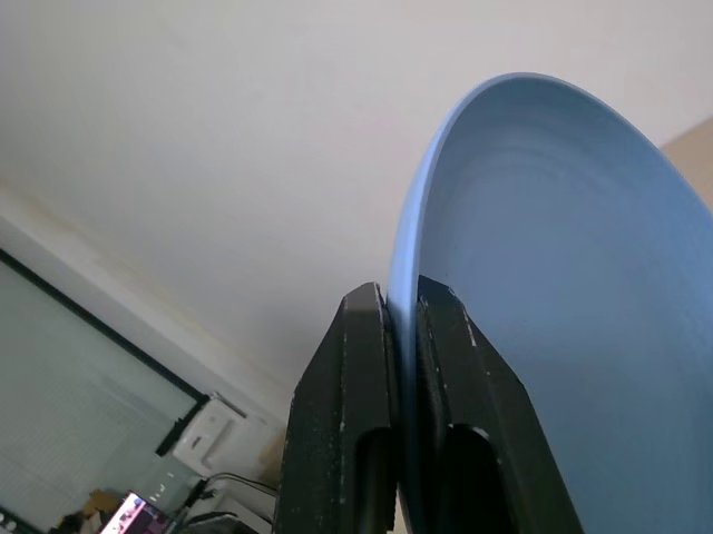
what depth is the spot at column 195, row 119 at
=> About 0.861 m from the camera.
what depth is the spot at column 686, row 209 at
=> About 0.180 m from the camera.
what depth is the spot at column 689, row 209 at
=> About 0.179 m from the camera.
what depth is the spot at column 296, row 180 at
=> About 0.856 m from the camera.
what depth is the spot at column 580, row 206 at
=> About 0.171 m from the camera.
